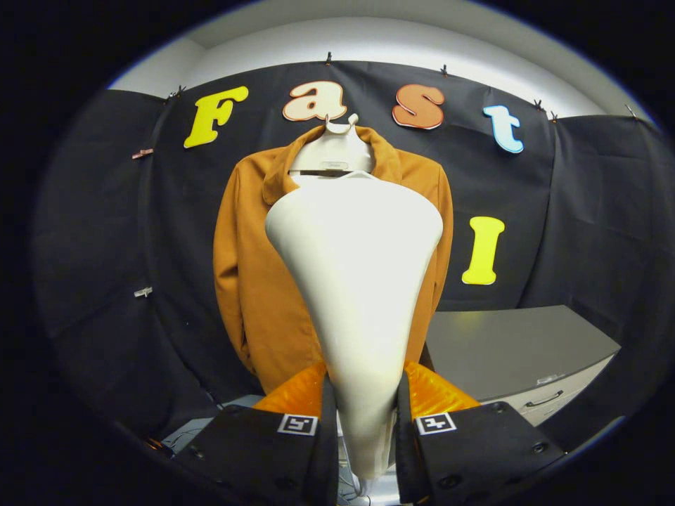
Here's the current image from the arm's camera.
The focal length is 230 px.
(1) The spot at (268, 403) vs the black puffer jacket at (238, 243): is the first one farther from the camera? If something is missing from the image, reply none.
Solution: none
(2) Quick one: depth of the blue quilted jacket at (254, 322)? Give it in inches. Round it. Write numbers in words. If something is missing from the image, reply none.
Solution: none
(3) Camera-to-orange-brown collared jacket at (250, 281) range? Give it in inches. Round it. Write numbers in words. If something is missing from the image, reply none.
Solution: Fifteen inches.
